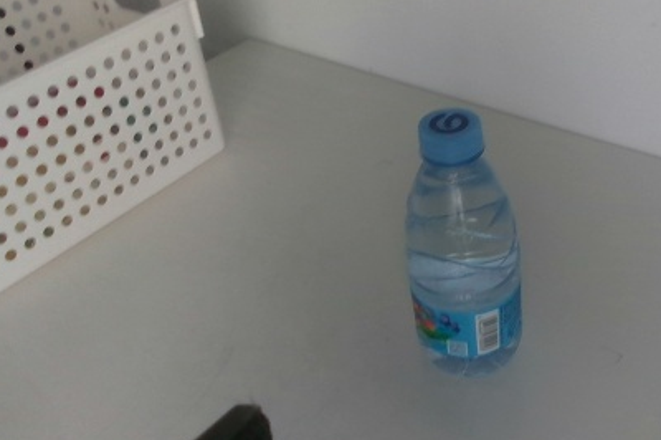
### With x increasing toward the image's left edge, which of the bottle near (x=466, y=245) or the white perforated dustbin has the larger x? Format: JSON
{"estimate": "the white perforated dustbin"}

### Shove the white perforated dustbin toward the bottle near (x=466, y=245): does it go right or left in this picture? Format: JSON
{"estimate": "right"}

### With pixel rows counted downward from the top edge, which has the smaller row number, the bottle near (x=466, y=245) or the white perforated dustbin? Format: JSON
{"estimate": "the white perforated dustbin"}

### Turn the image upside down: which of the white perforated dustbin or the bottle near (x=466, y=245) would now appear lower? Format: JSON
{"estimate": "the white perforated dustbin"}

